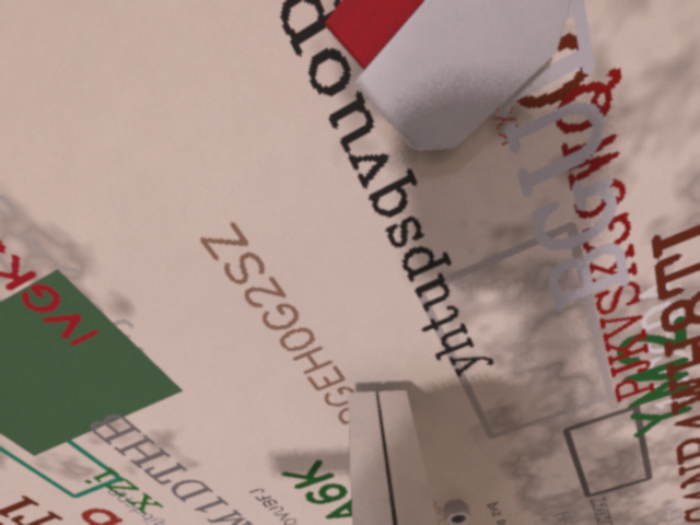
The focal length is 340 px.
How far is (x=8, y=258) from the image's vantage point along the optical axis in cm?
9.2

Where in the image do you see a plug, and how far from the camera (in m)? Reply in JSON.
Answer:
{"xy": [445, 58], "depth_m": 0.067}

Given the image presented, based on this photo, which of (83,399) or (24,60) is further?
(83,399)

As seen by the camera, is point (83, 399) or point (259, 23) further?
point (83, 399)

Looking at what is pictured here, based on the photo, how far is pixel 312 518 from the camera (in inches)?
5.99

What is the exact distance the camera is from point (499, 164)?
0.084 m

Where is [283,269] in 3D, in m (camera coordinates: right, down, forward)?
(-0.019, 0.002, 0.096)

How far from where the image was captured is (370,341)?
10.8cm

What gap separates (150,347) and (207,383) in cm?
2.1

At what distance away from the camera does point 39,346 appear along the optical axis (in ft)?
0.346

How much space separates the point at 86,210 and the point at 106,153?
0.017m

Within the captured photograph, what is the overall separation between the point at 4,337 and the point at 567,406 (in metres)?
0.186

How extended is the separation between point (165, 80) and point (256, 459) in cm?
13.0

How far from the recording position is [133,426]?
12.3cm

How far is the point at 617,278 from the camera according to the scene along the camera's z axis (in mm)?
100

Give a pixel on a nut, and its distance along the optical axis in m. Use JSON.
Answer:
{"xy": [456, 512], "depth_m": 0.144}

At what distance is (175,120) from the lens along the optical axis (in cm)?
7.8

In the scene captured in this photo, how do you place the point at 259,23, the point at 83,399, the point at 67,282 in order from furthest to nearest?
the point at 83,399, the point at 67,282, the point at 259,23

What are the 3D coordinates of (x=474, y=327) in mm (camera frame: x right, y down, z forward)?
(39, 20, 107)
